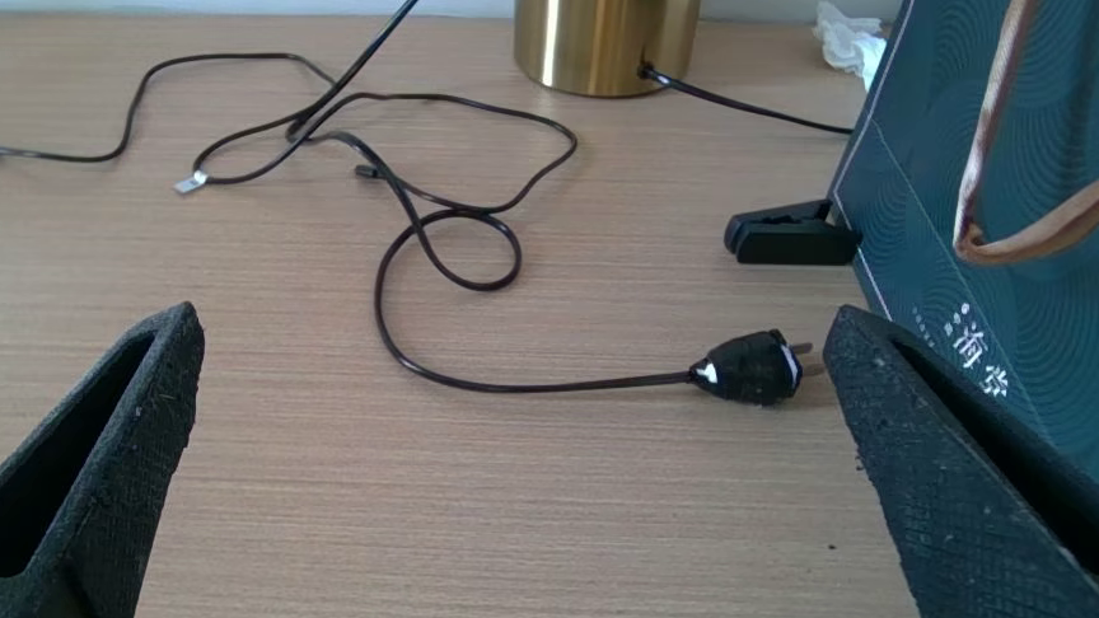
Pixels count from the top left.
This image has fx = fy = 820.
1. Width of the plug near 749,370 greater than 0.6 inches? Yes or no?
yes
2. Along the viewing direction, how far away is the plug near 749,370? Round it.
around 14 inches
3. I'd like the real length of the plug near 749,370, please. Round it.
around 2 inches
